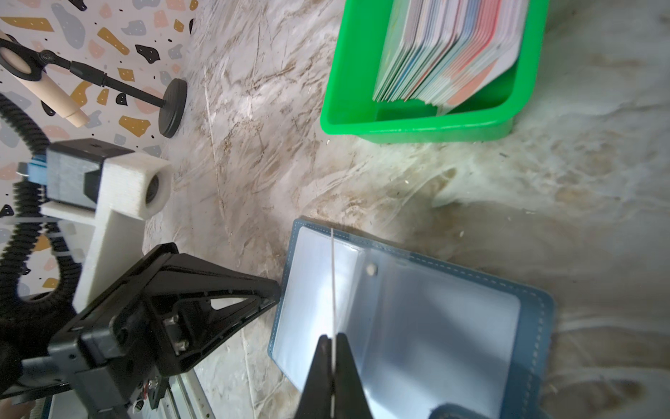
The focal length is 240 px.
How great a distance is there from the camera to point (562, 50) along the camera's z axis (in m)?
0.106

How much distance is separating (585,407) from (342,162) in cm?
15.8

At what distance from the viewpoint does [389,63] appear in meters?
0.124

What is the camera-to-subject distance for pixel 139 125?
0.555 metres

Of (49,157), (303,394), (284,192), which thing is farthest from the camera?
(284,192)

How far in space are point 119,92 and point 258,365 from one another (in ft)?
2.054

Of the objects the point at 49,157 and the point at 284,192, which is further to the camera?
the point at 284,192

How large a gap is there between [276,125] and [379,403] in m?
0.227

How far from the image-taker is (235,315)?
17.2 centimetres

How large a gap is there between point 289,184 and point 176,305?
0.383 ft

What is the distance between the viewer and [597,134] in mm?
94

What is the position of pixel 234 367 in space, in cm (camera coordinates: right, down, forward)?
(-9.6, 14.0, 22.8)

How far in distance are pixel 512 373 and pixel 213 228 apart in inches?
12.18

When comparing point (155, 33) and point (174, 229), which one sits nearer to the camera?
point (174, 229)

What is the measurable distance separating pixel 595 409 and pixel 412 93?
0.145 metres

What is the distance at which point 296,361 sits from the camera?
0.569ft

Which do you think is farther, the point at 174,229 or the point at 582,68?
the point at 174,229

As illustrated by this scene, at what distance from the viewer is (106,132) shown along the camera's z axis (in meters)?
0.520

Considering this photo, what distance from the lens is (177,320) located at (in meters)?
0.155

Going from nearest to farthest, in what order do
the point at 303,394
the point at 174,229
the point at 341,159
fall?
the point at 303,394
the point at 341,159
the point at 174,229

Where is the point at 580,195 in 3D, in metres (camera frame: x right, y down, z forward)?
(0.096, -0.005, 0.095)

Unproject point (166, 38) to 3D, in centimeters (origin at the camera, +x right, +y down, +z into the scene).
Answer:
(-39.0, -36.9, 55.3)

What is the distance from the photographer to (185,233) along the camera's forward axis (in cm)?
36.4
